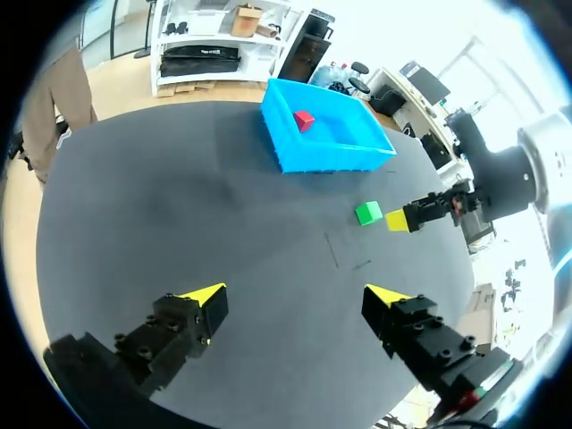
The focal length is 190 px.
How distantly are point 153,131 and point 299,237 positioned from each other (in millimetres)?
286

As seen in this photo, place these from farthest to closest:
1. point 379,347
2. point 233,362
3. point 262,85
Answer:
point 262,85 → point 379,347 → point 233,362

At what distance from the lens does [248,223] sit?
22.6 cm

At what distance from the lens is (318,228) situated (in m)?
0.263

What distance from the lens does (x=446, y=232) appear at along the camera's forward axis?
45.0cm

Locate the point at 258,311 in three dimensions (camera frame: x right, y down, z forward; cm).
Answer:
(-4.0, 10.4, 19.1)

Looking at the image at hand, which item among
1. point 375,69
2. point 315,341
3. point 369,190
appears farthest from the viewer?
point 375,69

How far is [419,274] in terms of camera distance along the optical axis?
319mm

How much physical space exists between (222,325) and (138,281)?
10.8 centimetres

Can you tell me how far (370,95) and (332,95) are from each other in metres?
2.685

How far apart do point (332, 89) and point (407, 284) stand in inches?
77.08

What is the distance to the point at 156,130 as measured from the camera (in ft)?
0.714

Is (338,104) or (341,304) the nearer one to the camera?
(341,304)

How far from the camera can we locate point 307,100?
320mm

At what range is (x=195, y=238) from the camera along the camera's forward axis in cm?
19.3

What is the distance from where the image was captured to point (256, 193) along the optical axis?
9.70 inches

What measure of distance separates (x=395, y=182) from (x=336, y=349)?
0.374m

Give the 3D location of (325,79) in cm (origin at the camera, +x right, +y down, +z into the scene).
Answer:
(34.0, -151.9, 161.7)

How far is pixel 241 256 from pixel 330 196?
0.166 meters

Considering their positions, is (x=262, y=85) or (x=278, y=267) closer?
(x=278, y=267)

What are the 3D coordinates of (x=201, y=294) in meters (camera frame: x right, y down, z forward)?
(-0.051, 0.041, 0.088)

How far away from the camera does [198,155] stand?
23.3cm

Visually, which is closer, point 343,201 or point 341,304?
point 341,304
